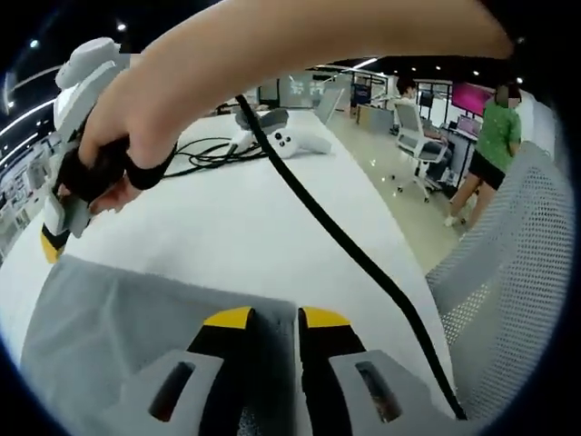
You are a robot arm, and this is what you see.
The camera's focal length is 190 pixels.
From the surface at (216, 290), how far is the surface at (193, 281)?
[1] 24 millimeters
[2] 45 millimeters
1
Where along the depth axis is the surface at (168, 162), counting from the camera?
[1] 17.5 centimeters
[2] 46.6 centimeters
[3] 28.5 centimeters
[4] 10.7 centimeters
4
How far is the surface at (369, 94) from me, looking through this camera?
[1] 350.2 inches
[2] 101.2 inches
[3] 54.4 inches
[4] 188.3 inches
4
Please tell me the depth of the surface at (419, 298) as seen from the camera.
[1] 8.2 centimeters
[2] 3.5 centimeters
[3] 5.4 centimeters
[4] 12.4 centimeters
4
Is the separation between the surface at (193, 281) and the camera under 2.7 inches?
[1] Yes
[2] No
2
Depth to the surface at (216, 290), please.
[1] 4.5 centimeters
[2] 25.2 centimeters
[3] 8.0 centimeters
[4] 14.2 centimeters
4
